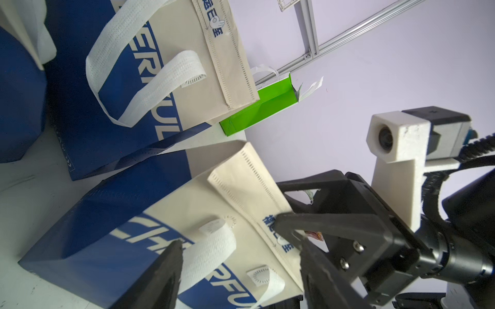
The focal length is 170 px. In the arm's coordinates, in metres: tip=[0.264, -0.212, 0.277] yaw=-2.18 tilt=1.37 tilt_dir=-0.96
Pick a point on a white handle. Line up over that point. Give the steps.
White handle: pixel (183, 71)
Going straight down, the gripper lands at: (94, 273)
Gap right in the picture ≈ -0.051 m, ignoring height (the point only appears right of the landing spot because of the viewpoint)
Gap up in the picture ≈ 0.139 m
Picture right, in the arm's axes = (cos(yaw), sin(yaw)) = (cos(-2.18), sin(-2.18)) = (-0.572, -0.820)
Picture up, in the arm's axes = (-sin(yaw), cos(yaw)) = (0.820, -0.572)
Move = gap right * picture right + gap up * picture up = -0.051 * (-0.572, -0.820) + 0.139 * (0.820, -0.572) = (0.143, -0.038) m
Goal = tip + move = (0.264, -0.212) + (0.143, -0.038) = (0.407, -0.250) m
Distance to move = sqrt(0.143^2 + (-0.038)^2) = 0.148 m
Lined up to begin with (within 0.02 m)? 0.148 >= 0.02, so no
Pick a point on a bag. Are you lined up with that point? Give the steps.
Bag: pixel (152, 206)
Going straight down, the gripper lands at: (94, 273)
Gap right in the picture ≈ -0.018 m, ignoring height (the point only appears right of the landing spot because of the viewpoint)
Gap up in the picture ≈ 0.033 m
Picture right, in the arm's axes = (cos(yaw), sin(yaw)) = (cos(-2.18), sin(-2.18)) = (-0.572, -0.820)
Picture up, in the arm's axes = (-sin(yaw), cos(yaw)) = (0.820, -0.572)
Move = gap right * picture right + gap up * picture up = -0.018 * (-0.572, -0.820) + 0.033 * (0.820, -0.572) = (0.037, -0.004) m
Goal = tip + move = (0.264, -0.212) + (0.037, -0.004) = (0.301, -0.216) m
Distance to move = sqrt(0.037^2 + (-0.004)^2) = 0.037 m
Lined up (within 0.02 m)? 0.037 >= 0.02, so no
